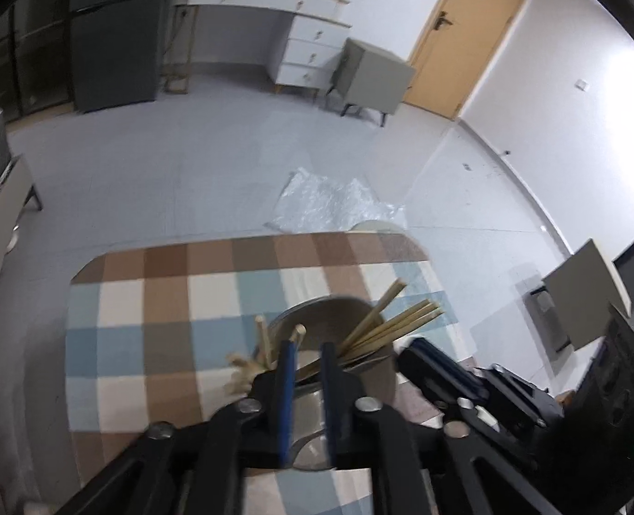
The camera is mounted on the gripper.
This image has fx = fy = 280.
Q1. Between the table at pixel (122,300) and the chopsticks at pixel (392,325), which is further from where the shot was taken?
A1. the table

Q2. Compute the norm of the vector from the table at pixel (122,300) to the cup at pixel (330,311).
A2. 27.8 centimetres

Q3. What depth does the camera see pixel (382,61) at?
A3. 130.0 centimetres

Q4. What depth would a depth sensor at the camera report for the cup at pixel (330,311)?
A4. 18.2 centimetres

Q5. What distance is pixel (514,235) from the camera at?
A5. 150.9 centimetres

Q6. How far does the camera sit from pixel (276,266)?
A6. 39.6 centimetres

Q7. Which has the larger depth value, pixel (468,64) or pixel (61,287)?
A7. pixel (468,64)

